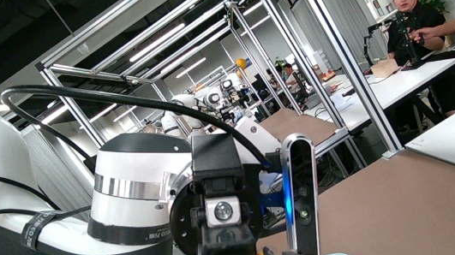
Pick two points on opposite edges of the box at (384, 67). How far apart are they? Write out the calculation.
Real size ≈ 18.4 cm
Opposite edges: (373, 75), (395, 61)
Apparent size = √((395 - 373)² + (75 - 61)²) = 26 px
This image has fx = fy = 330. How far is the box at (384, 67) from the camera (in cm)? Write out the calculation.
Depth = focal length × real size / apparent size = 330 × 18.4 / 26 = 233.5 cm
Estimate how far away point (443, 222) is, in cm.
75.3
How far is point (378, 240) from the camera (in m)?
0.84
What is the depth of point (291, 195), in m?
0.22
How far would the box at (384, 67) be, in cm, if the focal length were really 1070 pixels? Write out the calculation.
Depth = focal length × real size / apparent size = 1070 × 18.4 / 26 = 757.2 cm
